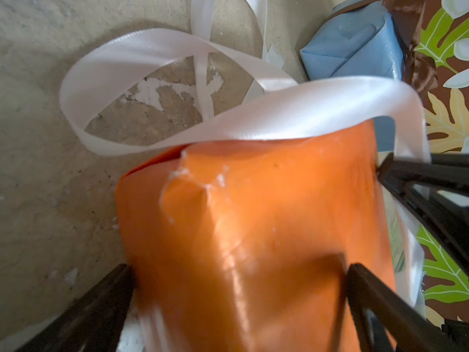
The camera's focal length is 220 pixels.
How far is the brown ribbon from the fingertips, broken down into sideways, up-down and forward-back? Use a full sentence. In gripper coordinates, the offset from the fingertips to the brown ribbon is 136 millimetres right, 107 millimetres up and 155 millimetres forward.
